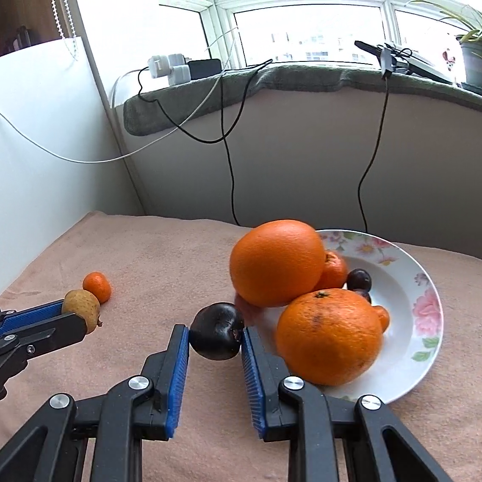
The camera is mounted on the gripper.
Query: Any idea how far the dark plum seen at (217, 325) is from the flowered plate seen at (418, 321)?
Result: 169 mm
Query: To grasp the dark plum seen at (217, 325), what opening width is needed?
Result: 24 mm
Query: Of the dark plum seen at (217, 325) and the oranges seen at (275, 263), which one is farther from the camera?
Result: the oranges
